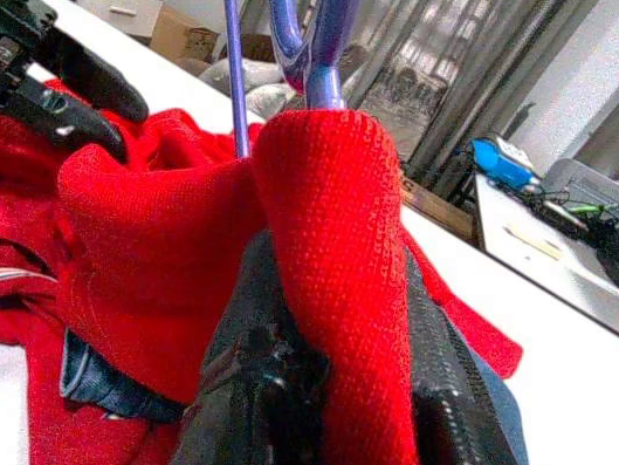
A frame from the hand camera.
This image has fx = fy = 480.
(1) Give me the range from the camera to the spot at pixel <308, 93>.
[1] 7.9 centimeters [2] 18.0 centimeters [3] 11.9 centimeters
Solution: 1
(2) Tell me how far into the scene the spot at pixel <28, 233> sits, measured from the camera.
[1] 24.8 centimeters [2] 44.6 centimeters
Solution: 1
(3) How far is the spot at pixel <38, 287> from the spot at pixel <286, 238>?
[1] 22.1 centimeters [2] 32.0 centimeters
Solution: 1
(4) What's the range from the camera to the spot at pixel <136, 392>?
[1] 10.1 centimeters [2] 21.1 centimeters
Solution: 2
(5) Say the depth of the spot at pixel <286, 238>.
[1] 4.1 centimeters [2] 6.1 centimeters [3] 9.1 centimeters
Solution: 2
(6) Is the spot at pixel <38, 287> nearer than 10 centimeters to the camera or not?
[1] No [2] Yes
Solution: 1
